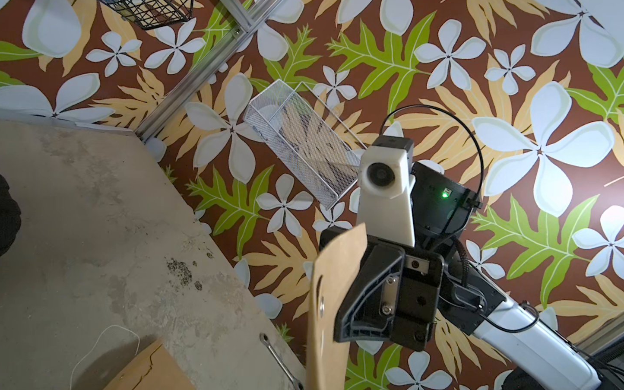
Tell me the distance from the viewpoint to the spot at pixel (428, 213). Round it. About 32 centimetres.
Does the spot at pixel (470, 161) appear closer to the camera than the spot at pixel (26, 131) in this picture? No.
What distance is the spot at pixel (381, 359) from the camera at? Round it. About 69 centimetres.
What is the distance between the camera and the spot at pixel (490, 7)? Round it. About 59 centimetres.
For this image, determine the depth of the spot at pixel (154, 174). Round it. About 64 centimetres.
